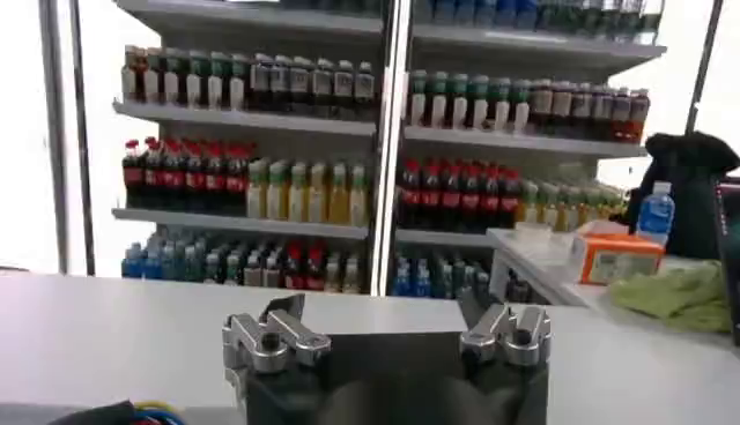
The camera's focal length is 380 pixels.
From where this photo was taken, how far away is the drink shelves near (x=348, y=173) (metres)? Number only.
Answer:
1.371
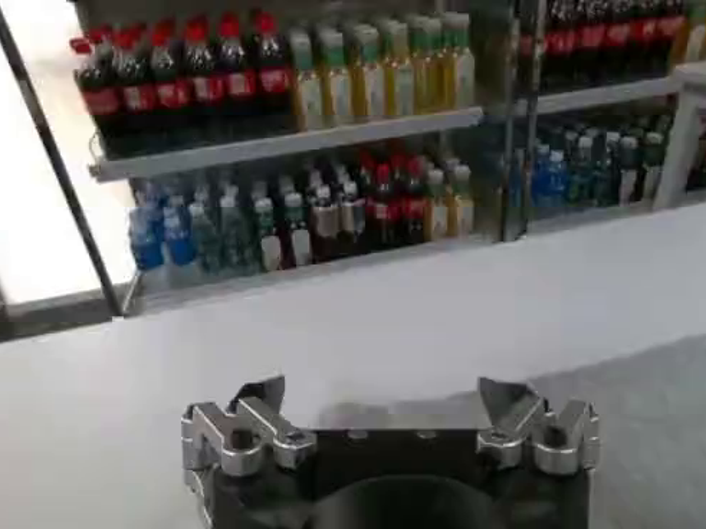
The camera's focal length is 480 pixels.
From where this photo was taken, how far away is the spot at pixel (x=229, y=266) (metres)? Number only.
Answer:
1.179
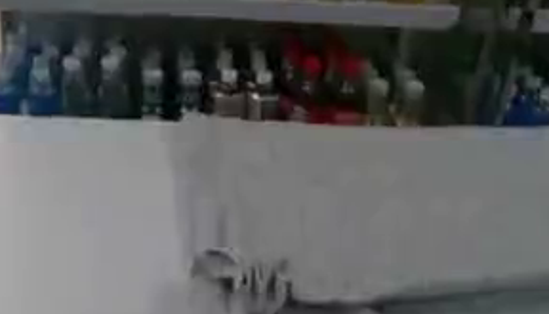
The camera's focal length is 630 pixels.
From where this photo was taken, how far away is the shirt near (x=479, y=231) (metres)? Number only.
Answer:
0.353
